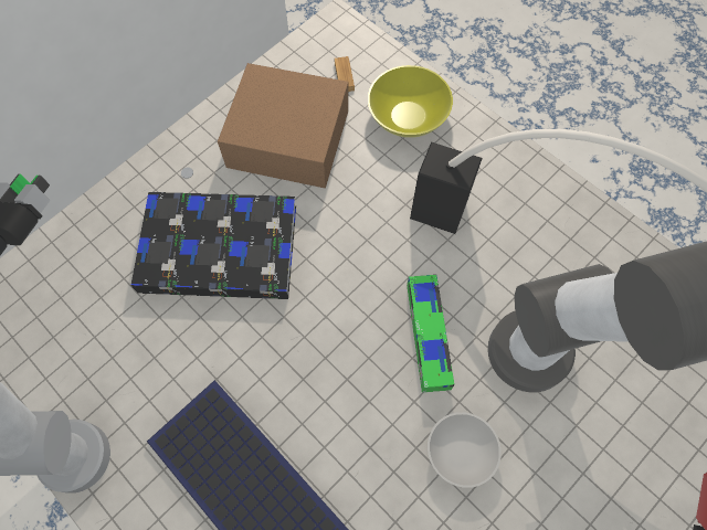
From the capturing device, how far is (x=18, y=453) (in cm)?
71.9

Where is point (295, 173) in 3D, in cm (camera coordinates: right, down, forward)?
(-9.8, -15.4, 106.3)

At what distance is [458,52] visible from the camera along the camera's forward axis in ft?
6.636

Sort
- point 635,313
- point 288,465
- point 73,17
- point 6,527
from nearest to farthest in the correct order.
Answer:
1. point 635,313
2. point 288,465
3. point 73,17
4. point 6,527

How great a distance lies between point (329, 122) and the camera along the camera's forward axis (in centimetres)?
104.1

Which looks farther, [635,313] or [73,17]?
[73,17]

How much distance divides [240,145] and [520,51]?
1318 mm

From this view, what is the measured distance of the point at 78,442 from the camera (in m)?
0.858

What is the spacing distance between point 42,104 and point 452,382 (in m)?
0.870

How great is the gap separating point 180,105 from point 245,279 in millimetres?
620

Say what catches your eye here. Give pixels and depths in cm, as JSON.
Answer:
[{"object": "block", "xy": [345, 71], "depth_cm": 116.5}, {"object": "bowl", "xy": [410, 101], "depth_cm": 115.2}, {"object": "box", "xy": [430, 334], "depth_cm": 94.7}]

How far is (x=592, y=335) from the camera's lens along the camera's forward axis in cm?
68.5

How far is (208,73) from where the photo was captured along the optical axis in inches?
55.58

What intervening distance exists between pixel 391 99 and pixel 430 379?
52.0 centimetres

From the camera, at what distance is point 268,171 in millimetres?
1078

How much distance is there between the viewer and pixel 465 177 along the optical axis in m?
0.925

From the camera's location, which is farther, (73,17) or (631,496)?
(73,17)

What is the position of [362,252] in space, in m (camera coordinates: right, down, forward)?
(0.015, -0.021, 1.039)
